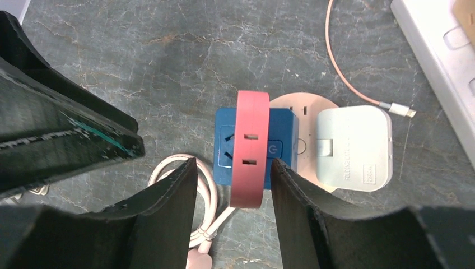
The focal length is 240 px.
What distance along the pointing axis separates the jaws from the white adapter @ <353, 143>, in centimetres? ~3.3 centimetres.
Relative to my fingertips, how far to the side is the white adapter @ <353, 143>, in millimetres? 94 millimetres right.
